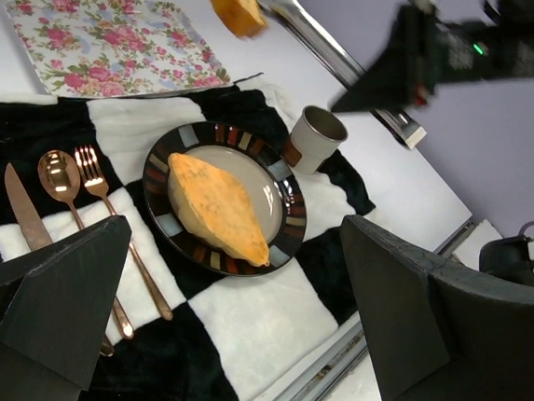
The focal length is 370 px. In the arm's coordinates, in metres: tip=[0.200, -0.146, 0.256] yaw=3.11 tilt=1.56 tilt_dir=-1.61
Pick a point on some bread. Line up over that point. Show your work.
Bread: pixel (212, 205)
Where the gripper would land: (124, 354)
Gap right in the image ≈ 0.057 m
Gap up in the image ≈ 0.148 m
Image right, in the arm's axes = (cos(yaw), sin(yaw)) = (cos(3.11), sin(3.11)) = (-1.000, 0.032)
Image up, in the arm's axes = (-sin(yaw), cos(yaw)) = (-0.032, -1.000)
Move = gap right · image right + gap up · image up = 0.057 · (-1.000, 0.032) + 0.148 · (-0.032, -1.000) = (-0.062, -0.146) m
New position = tip + move = (0.200, -0.146) + (-0.062, -0.146) = (0.138, -0.292) m
Distance to move = √((-0.062)² + (-0.146)²) = 0.159 m
Lined up to begin with (within 0.02 m)? 0.159 ≥ 0.02, so no
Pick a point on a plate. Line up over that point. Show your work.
Plate: pixel (229, 148)
Where the gripper would land: (124, 354)
Gap right in the image ≈ 0.088 m
Gap up in the image ≈ 0.276 m
Image right, in the arm's axes = (cos(yaw), sin(yaw)) = (cos(3.11), sin(3.11)) = (-1.000, 0.032)
Image up, in the arm's axes = (-sin(yaw), cos(yaw)) = (-0.032, -1.000)
Move = gap right · image right + gap up · image up = 0.088 · (-1.000, 0.032) + 0.276 · (-0.032, -1.000) = (-0.097, -0.273) m
New position = tip + move = (0.200, -0.146) + (-0.097, -0.273) = (0.103, -0.419) m
Distance to move = √((-0.097)² + (-0.273)²) = 0.290 m
Lined up to begin with (within 0.02 m)? 0.290 ≥ 0.02, so no
